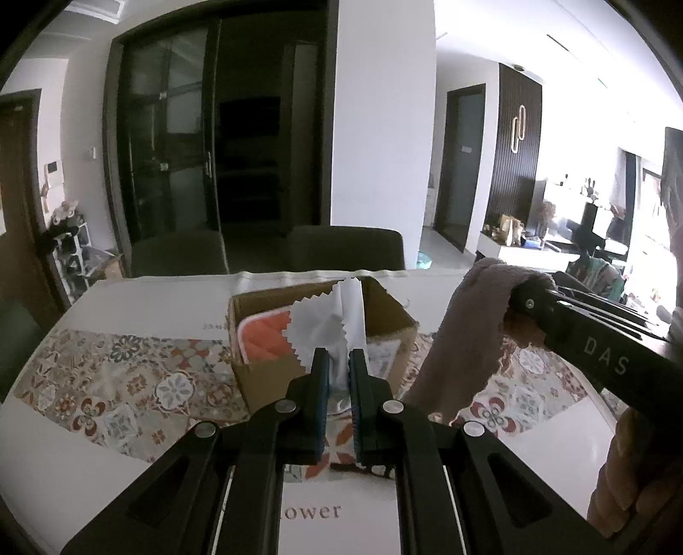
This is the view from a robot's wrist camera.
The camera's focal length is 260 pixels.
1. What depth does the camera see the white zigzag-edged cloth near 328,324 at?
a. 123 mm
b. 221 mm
a
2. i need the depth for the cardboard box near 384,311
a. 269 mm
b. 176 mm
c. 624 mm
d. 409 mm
d
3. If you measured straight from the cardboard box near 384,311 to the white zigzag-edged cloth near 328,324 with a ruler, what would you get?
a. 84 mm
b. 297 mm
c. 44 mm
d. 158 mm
b
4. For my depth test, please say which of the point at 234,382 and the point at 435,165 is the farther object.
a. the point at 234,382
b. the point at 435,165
b
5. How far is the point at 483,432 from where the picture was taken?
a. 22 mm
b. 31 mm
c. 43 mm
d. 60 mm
d
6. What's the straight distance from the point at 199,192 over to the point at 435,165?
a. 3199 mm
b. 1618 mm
a
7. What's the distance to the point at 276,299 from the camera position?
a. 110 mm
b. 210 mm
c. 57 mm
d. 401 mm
d
